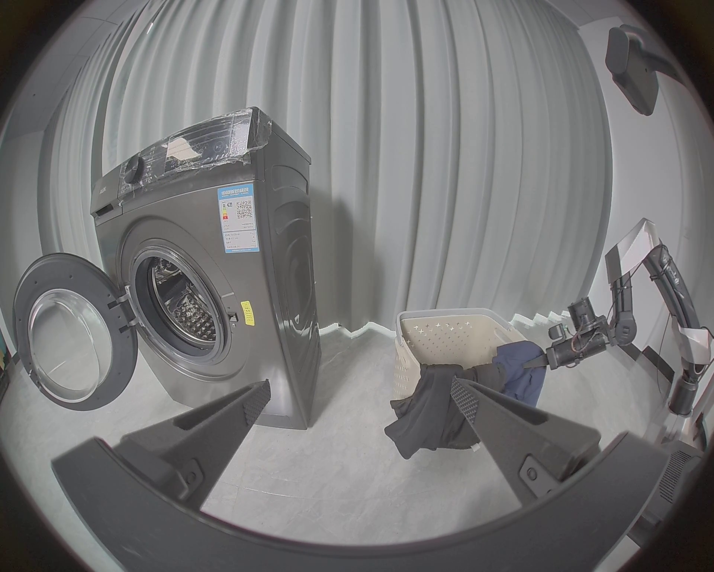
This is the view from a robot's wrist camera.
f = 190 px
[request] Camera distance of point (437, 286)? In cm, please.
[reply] 94.6 centimeters
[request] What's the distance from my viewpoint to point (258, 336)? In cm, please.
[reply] 36.6 centimeters
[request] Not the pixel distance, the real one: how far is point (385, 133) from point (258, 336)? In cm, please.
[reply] 90.5 centimeters
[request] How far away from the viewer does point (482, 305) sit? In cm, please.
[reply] 102.9 centimeters
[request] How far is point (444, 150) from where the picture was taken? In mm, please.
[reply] 686 millimeters
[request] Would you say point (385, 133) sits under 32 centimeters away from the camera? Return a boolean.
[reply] false
